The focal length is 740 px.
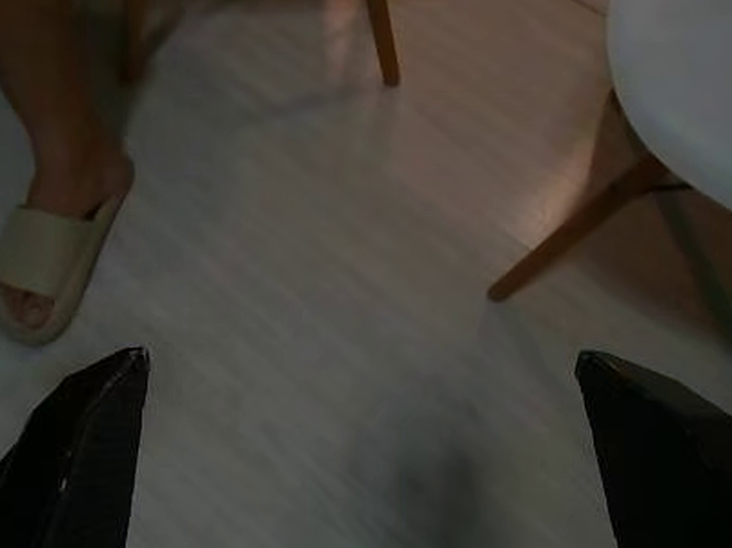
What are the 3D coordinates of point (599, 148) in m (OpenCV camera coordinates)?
(0.298, -0.161, 0.984)

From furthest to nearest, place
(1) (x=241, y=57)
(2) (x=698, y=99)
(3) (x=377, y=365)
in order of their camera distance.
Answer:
(1) (x=241, y=57), (3) (x=377, y=365), (2) (x=698, y=99)

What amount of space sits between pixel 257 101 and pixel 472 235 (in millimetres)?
339

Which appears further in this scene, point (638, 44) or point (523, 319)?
point (523, 319)

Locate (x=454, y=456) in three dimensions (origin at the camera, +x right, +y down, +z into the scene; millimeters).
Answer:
(92, 193, 802)

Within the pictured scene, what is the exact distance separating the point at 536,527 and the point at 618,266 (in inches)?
12.79

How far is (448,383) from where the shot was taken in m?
0.836

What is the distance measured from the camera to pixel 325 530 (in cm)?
75.8

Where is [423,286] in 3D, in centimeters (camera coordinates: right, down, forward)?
(6.6, 1.5, 88.6)

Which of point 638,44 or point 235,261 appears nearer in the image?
point 638,44

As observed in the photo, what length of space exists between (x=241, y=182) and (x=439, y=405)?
14.52 inches

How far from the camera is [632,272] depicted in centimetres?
91.2

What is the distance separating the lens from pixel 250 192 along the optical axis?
0.931 meters

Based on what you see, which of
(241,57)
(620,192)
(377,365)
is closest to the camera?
(620,192)

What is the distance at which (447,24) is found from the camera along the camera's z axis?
107.1 centimetres

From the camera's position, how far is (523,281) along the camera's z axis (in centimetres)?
83.9

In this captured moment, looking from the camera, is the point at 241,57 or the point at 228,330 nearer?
the point at 228,330

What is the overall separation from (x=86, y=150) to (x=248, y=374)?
0.313 m

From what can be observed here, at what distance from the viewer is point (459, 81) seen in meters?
1.025

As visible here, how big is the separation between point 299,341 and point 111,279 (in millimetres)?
238

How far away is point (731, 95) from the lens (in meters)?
0.508

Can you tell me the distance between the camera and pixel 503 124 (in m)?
0.995

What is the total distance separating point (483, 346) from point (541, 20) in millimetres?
508
